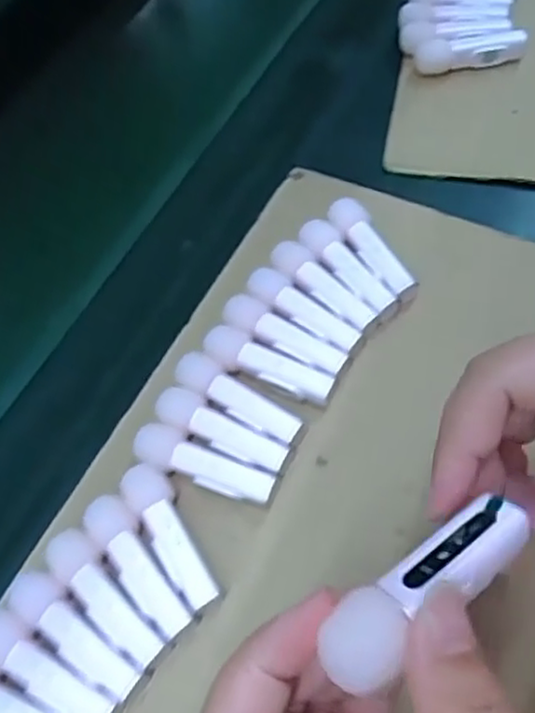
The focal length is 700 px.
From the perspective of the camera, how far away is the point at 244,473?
11.64 inches

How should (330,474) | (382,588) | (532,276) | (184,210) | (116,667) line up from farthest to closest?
(184,210)
(532,276)
(330,474)
(116,667)
(382,588)

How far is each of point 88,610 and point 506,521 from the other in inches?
6.69

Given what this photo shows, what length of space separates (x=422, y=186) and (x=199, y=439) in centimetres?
18.8

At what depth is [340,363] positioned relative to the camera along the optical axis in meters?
0.314

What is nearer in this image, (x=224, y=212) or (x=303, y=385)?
(x=303, y=385)

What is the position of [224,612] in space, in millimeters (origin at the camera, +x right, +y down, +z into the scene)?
(-17, 102, 286)

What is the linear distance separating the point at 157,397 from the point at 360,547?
0.109 metres

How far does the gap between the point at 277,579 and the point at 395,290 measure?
139 mm

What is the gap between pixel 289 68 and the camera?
1.403ft

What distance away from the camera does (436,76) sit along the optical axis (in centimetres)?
42.0

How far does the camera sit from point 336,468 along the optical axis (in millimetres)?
305

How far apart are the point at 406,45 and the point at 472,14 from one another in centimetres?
4.5

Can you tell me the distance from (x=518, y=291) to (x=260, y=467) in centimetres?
15.4

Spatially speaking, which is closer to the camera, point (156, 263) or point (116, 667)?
point (116, 667)

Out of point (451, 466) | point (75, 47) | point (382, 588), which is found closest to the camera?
point (382, 588)

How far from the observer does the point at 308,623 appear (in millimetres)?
170

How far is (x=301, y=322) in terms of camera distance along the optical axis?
0.328 metres

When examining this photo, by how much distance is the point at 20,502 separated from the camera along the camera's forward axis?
0.332 m

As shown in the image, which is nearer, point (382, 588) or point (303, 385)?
point (382, 588)

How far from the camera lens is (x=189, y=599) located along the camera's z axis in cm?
27.5

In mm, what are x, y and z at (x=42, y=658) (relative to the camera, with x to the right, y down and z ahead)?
(-84, 112, 271)

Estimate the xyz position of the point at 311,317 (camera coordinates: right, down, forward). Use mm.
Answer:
(21, -18, 328)
